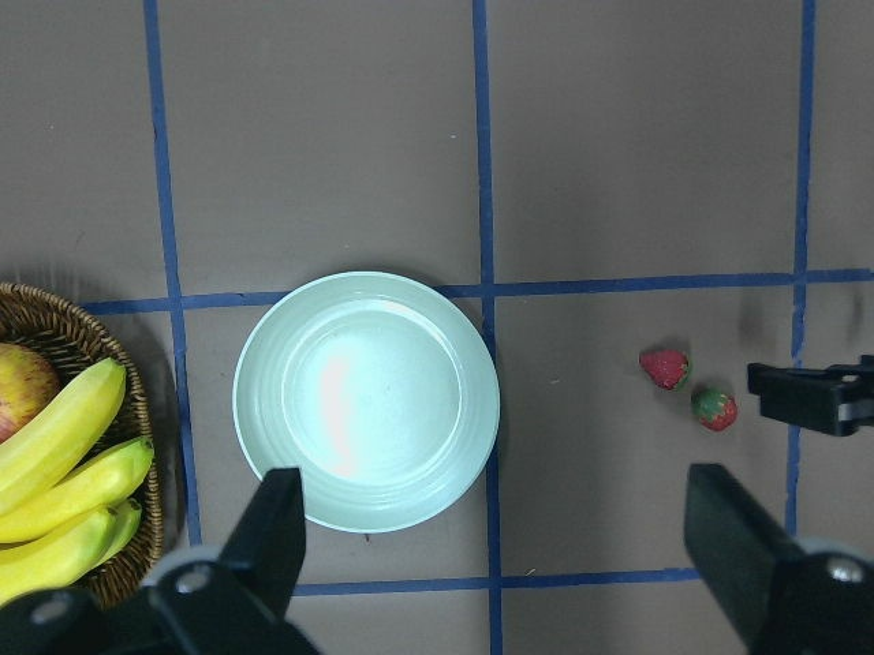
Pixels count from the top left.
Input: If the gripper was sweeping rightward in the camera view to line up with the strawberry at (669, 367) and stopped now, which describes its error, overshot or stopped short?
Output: Stopped short
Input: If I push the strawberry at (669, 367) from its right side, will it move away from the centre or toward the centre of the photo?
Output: Toward the centre
